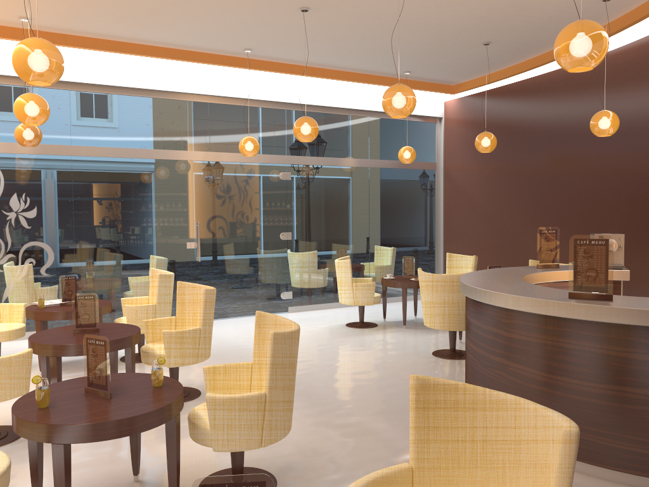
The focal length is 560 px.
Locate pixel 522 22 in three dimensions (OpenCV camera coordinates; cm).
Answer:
(244, -272, 693)

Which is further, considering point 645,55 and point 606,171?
point 606,171

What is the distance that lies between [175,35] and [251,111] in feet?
6.45

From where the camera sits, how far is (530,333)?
3.78 metres

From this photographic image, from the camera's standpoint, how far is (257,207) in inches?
360

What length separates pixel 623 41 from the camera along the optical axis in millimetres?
7335

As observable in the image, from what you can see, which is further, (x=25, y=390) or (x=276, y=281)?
(x=276, y=281)

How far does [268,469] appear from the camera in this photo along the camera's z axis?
367 centimetres

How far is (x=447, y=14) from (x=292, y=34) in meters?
1.99

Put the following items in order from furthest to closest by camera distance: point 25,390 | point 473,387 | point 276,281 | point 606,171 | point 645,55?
1. point 276,281
2. point 606,171
3. point 645,55
4. point 25,390
5. point 473,387

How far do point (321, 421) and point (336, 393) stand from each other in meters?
0.71

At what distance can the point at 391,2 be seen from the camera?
625 centimetres

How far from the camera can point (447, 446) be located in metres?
2.19

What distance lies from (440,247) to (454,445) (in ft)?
29.6

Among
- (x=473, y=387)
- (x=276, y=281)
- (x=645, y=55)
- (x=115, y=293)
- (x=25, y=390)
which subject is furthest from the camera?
(x=276, y=281)

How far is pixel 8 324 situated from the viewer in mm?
6236

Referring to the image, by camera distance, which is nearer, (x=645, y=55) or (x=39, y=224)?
(x=645, y=55)

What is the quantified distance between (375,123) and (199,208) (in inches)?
142

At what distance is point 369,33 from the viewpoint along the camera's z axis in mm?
7322

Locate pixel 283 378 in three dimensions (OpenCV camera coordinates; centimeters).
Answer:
(-23, 77, 321)

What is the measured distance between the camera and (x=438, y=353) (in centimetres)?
663

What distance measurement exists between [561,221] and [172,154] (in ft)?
19.5

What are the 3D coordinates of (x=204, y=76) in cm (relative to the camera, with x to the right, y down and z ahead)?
(-183, -254, 855)
